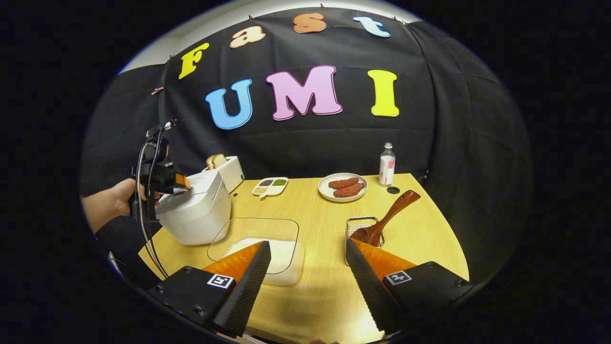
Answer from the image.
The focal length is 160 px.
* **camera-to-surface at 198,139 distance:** 30 inches.
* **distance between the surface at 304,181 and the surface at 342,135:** 13 inches.
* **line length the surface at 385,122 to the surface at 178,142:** 50 inches.
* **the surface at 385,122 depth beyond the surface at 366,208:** 8 inches.
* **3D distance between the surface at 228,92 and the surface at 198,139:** 15 inches.
